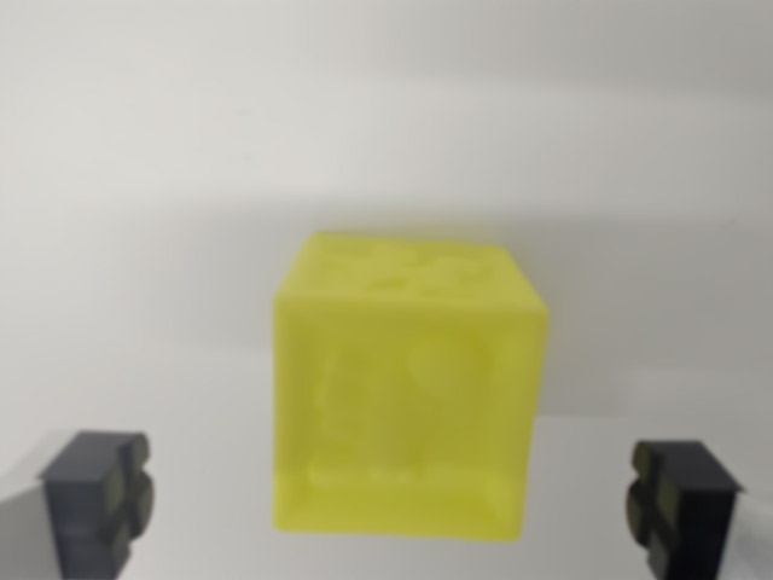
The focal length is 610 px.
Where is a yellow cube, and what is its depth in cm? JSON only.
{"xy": [408, 341], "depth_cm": 12.3}
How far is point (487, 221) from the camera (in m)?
0.166
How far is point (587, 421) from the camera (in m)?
0.183
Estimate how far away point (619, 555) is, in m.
0.196
